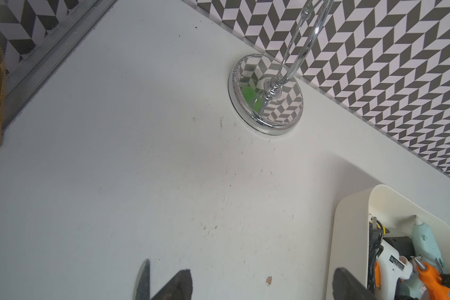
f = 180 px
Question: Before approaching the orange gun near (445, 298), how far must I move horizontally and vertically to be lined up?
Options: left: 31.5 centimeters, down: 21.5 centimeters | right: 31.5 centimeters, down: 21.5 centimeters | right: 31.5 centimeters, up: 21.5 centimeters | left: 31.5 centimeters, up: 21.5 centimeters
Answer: right: 31.5 centimeters, down: 21.5 centimeters

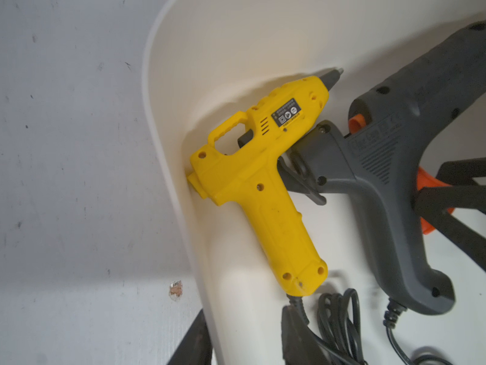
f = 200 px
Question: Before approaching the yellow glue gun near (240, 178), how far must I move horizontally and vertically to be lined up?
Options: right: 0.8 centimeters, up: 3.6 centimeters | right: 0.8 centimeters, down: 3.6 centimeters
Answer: right: 0.8 centimeters, up: 3.6 centimeters

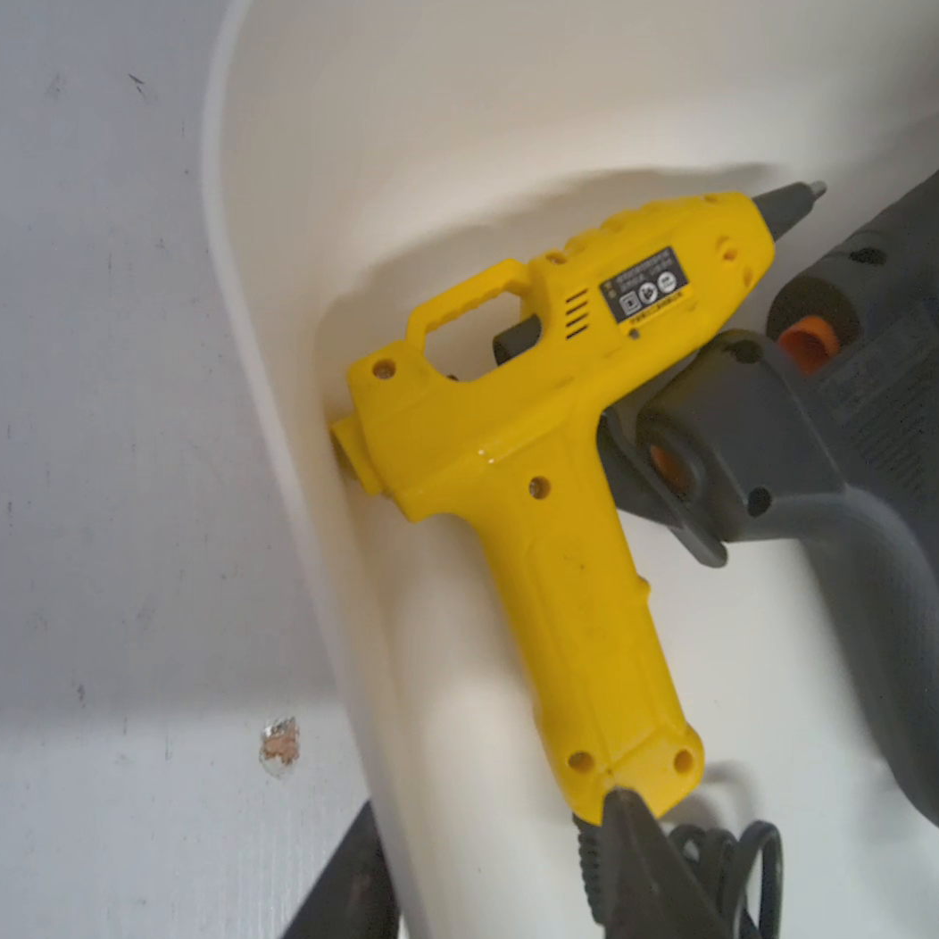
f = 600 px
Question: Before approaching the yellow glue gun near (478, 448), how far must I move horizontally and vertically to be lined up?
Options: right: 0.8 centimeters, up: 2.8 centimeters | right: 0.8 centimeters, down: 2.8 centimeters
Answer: right: 0.8 centimeters, up: 2.8 centimeters

